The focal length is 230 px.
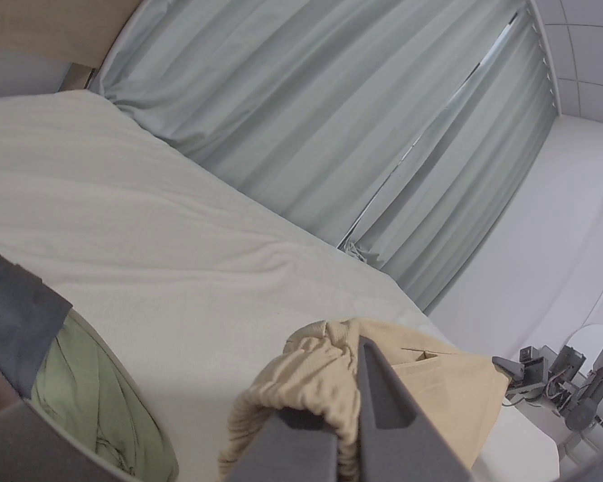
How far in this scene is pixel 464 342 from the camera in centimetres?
170.7

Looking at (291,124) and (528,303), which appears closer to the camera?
(291,124)

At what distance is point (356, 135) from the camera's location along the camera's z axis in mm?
1053

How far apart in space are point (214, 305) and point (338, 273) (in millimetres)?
627

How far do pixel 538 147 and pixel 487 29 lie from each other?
141.2 centimetres

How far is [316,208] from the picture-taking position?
122.0 centimetres

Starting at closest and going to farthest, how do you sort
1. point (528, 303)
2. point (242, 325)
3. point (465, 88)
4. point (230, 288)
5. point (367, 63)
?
1. point (242, 325)
2. point (230, 288)
3. point (367, 63)
4. point (465, 88)
5. point (528, 303)

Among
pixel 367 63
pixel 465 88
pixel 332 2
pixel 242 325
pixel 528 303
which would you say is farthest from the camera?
pixel 528 303

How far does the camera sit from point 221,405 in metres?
0.23

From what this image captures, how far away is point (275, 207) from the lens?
3.783 feet

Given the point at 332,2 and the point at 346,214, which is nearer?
the point at 332,2

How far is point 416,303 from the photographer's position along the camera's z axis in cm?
188.0

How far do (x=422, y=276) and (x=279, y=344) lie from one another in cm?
169.8

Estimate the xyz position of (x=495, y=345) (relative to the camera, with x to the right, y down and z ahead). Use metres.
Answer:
(1.635, 0.972, 1.532)

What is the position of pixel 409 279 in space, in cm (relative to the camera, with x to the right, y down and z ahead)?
(83.0, 31.9, 170.4)

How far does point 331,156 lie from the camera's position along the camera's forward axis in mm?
1081

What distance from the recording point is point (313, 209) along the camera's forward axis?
1.22 metres

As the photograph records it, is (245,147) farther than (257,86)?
Yes

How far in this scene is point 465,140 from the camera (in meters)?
1.19

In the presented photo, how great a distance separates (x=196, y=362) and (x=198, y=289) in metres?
0.13

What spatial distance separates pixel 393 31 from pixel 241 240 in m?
1.19

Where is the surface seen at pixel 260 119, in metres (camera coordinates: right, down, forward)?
(-0.191, -0.515, 0.930)

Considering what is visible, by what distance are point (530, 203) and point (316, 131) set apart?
2152 mm
